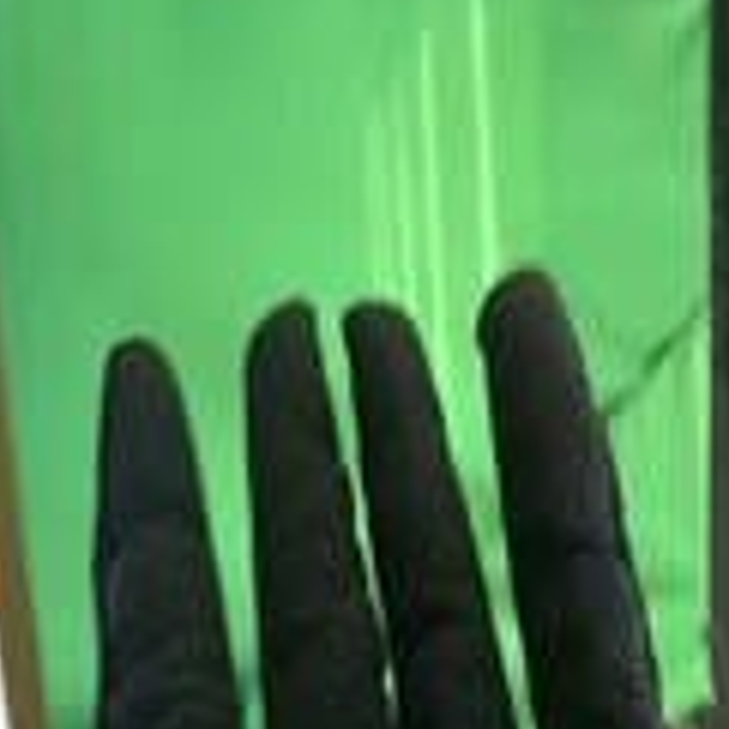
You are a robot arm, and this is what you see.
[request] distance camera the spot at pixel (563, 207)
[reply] ~132 centimetres
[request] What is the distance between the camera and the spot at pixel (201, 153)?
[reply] ~125 centimetres
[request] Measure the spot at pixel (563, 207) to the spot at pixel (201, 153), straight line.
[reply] ~68 centimetres
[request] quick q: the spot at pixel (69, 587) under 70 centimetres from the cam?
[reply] nope
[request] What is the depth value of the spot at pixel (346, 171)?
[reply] ~129 centimetres
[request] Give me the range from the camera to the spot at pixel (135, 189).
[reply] ~124 centimetres
